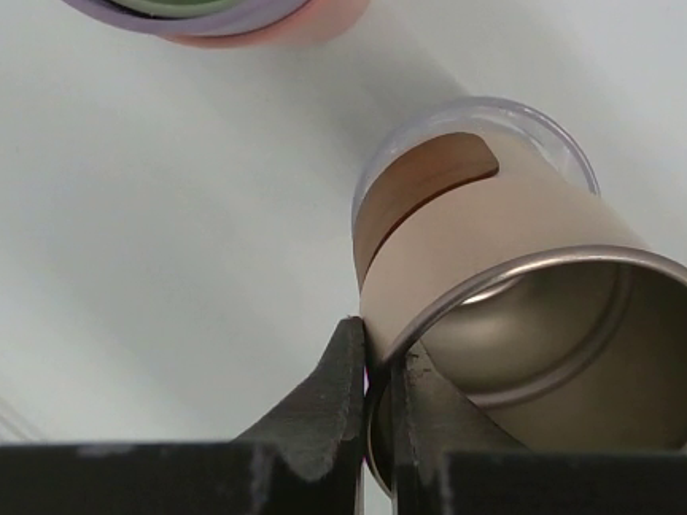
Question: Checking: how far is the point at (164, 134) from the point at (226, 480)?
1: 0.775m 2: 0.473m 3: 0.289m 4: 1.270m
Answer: 3

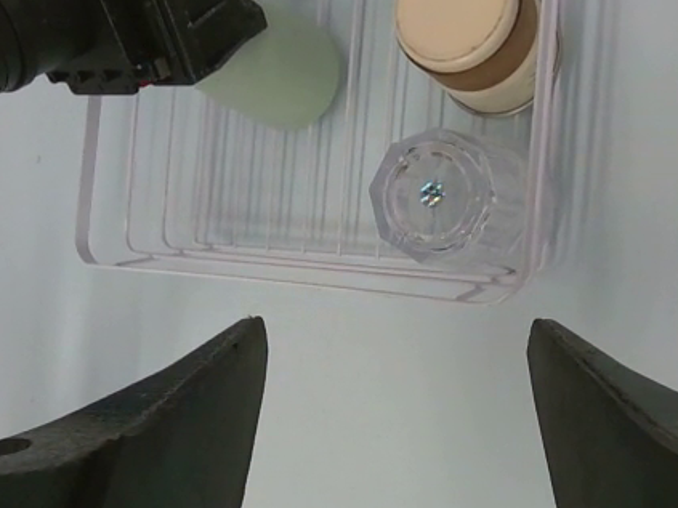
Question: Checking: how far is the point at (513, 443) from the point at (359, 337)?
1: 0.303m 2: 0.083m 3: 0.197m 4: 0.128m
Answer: 4

